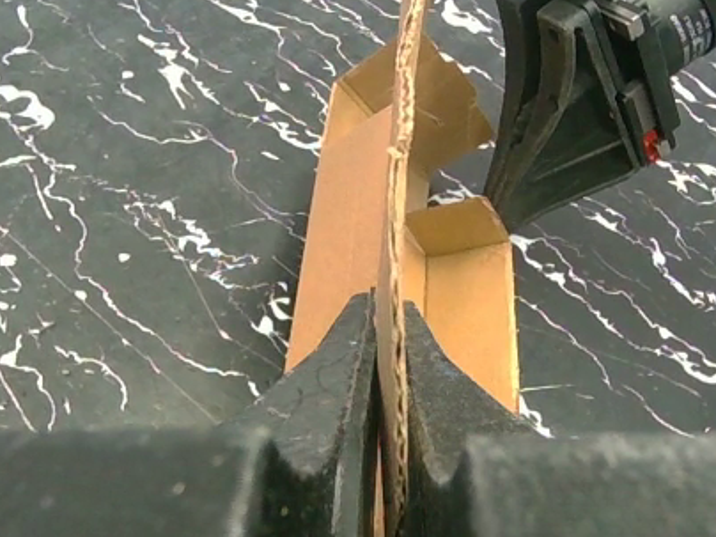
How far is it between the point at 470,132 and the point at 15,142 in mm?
233

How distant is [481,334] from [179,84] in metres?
0.226

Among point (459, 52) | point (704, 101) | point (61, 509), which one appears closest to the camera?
point (61, 509)

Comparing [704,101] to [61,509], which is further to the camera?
[704,101]

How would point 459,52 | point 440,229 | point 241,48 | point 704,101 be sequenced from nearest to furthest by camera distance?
1. point 440,229
2. point 241,48
3. point 459,52
4. point 704,101

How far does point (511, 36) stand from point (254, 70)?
0.576ft

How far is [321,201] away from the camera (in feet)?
0.966

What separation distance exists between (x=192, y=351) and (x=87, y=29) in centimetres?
22.0

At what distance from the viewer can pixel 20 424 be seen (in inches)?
10.98

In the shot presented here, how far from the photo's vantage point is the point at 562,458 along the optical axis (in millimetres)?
33

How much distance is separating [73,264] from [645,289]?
31.3cm

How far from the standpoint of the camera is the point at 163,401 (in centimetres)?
29.8

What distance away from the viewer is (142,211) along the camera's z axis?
34.8cm

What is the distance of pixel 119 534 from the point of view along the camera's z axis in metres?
0.032

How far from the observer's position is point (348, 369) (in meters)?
0.102

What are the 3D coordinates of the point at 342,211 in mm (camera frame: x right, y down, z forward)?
(-6, -23, 273)

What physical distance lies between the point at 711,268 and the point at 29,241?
0.392 metres

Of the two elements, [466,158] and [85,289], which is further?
[466,158]

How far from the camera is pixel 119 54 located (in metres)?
0.404

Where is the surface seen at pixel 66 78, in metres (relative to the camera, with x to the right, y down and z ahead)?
(-0.160, -0.105, 0.383)

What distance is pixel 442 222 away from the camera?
0.345m

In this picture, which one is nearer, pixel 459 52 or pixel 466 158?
pixel 466 158

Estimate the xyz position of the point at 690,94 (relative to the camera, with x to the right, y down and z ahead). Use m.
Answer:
(0.270, -0.141, 0.543)
